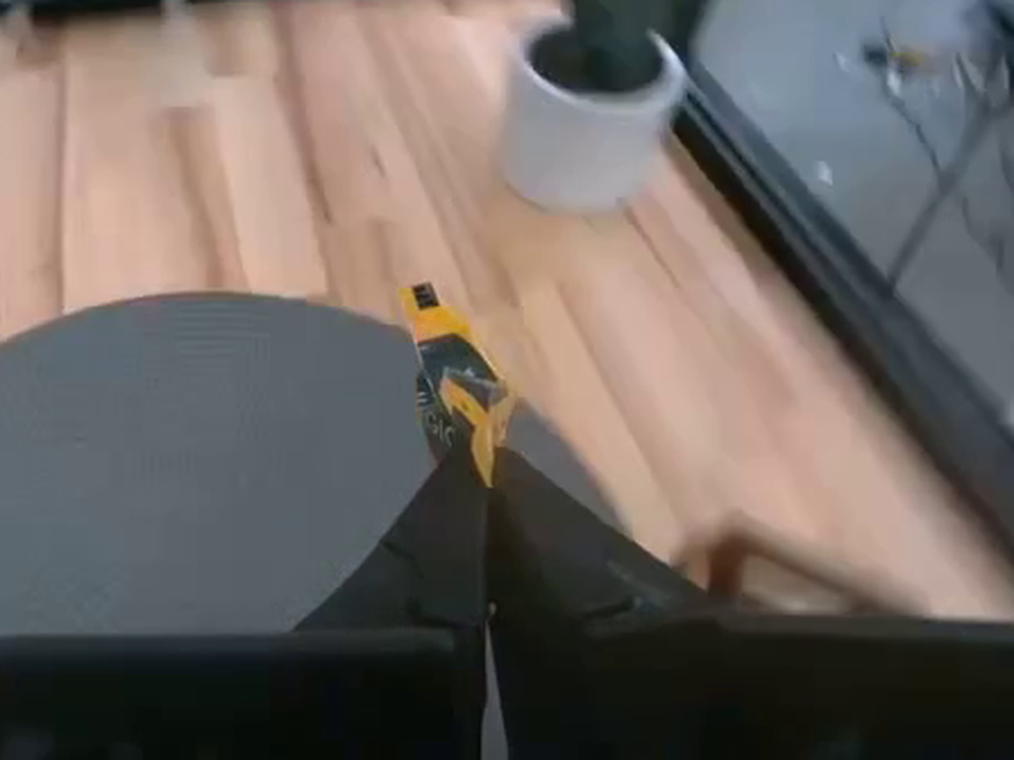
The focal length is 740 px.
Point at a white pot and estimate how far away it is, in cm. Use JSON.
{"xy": [579, 148], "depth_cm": 39.0}
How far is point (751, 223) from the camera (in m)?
0.439
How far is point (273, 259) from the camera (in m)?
0.400
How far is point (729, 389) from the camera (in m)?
0.369
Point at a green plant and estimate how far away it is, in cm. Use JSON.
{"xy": [609, 64], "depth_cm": 37.4}
